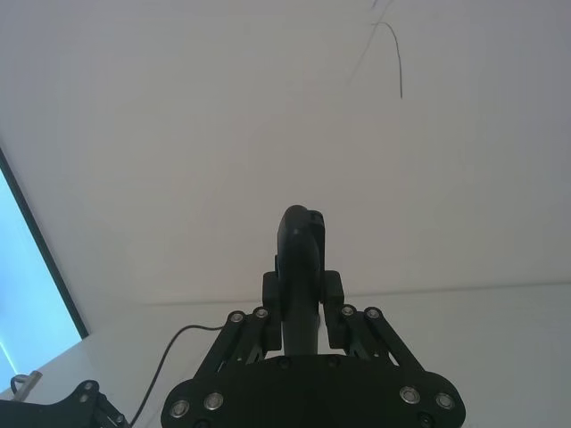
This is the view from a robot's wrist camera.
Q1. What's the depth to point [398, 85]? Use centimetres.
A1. I'd say 53.0 cm.

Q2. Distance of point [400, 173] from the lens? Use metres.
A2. The depth is 0.579 m.

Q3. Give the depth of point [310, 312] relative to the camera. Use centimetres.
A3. 16.5 cm from the camera.

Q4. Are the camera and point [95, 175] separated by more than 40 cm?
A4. yes

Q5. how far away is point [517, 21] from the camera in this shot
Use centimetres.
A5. About 45.6 cm from the camera.

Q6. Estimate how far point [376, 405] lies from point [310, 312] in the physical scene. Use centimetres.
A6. Around 6.7 cm, point to point.

